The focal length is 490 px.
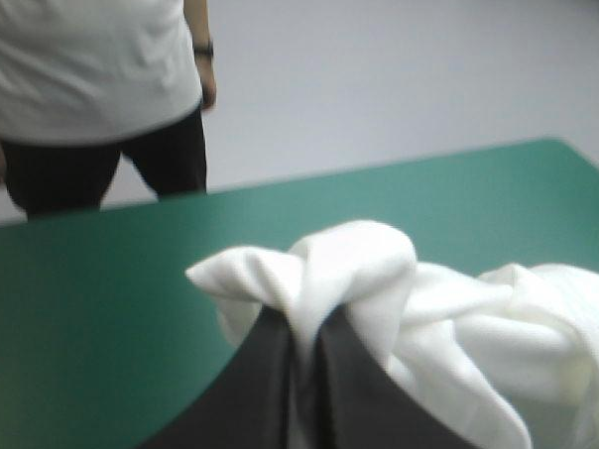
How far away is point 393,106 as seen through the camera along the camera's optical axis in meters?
2.392

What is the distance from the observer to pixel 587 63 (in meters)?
2.890

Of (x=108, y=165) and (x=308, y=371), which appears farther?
(x=108, y=165)

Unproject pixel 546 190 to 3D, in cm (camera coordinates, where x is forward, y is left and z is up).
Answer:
(83.0, -41.6, 5.7)

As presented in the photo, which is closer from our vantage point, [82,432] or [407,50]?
[82,432]

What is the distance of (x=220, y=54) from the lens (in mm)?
2709

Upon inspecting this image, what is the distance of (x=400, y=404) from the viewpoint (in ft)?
0.246

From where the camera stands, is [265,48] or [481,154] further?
[265,48]

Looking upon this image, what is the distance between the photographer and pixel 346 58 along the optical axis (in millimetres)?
2742

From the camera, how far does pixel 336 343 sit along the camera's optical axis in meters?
0.094

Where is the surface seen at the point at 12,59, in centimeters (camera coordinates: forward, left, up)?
(80.0, 46.8, 26.9)

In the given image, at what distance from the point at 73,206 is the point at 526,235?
0.907 meters

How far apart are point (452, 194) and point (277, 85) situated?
1.835m

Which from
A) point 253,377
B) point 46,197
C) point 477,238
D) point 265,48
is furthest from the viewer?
point 265,48

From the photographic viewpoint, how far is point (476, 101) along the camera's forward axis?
8.131 ft

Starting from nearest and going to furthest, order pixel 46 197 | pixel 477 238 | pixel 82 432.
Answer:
pixel 82 432, pixel 477 238, pixel 46 197

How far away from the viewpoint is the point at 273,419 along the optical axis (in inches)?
2.81

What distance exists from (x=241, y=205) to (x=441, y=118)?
180.5 cm

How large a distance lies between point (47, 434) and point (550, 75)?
2966mm

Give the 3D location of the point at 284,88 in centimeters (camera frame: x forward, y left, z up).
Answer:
(246.1, 7.8, 69.0)

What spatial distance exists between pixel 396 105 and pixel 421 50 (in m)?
0.697

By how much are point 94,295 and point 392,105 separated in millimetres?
2011

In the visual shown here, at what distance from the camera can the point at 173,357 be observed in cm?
59.1
